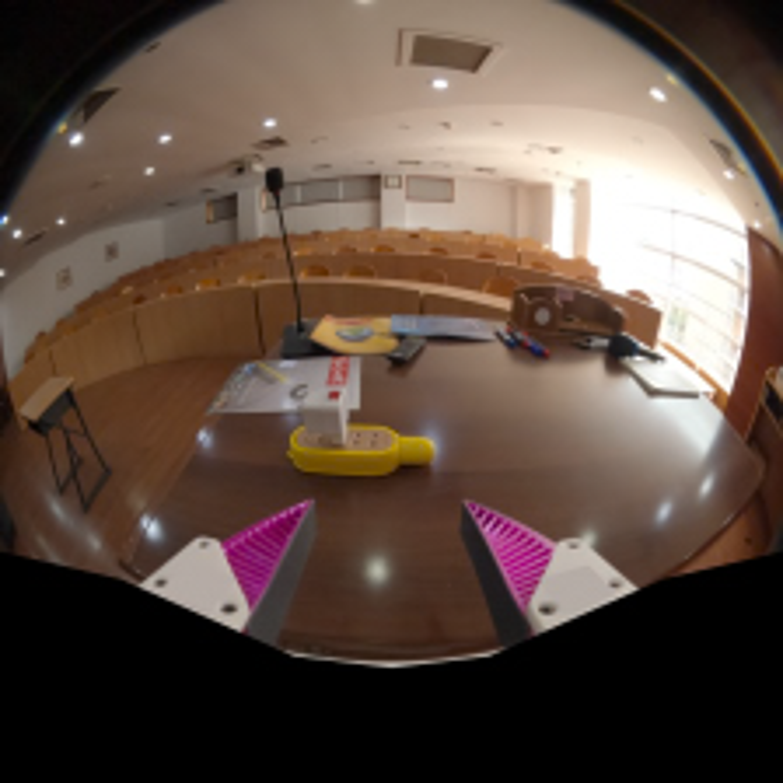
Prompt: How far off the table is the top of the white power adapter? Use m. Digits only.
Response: 0.098

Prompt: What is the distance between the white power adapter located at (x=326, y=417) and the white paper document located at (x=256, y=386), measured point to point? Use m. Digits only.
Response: 0.295

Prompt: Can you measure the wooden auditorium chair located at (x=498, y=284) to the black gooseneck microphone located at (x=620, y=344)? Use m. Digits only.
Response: 2.167

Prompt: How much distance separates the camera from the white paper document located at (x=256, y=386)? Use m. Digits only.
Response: 0.557

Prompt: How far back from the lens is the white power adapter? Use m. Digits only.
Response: 0.335

